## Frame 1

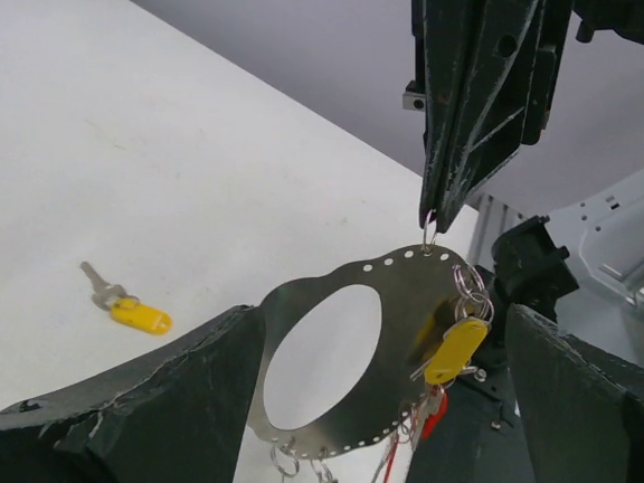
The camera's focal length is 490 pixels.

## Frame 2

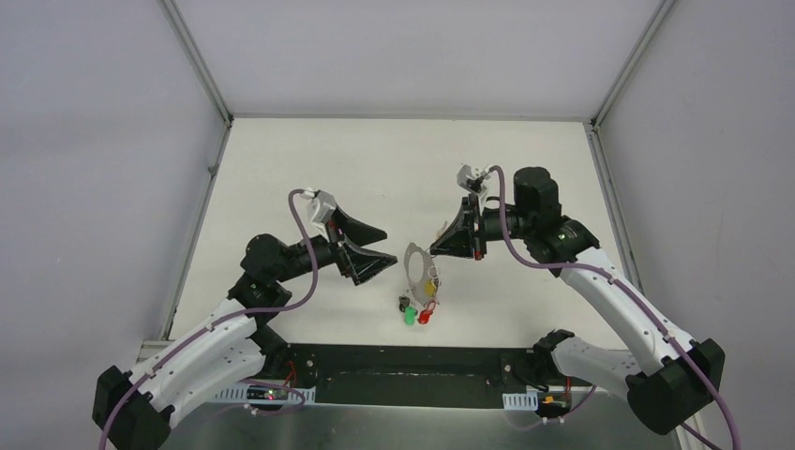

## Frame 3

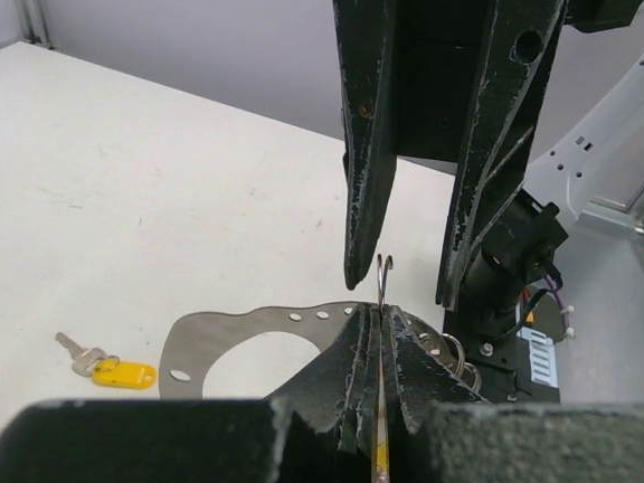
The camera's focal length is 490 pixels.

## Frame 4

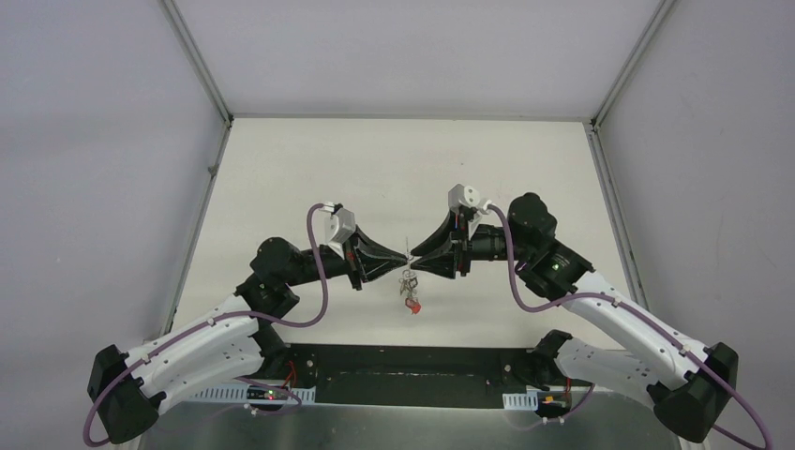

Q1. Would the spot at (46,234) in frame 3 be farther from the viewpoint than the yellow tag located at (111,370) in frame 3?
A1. Yes

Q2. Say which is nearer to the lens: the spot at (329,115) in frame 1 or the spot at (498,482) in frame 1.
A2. The spot at (498,482) in frame 1

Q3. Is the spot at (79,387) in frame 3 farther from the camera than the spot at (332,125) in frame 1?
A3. No

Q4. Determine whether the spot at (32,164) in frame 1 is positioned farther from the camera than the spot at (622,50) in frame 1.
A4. No

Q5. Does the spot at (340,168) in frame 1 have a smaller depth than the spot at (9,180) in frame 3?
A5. No

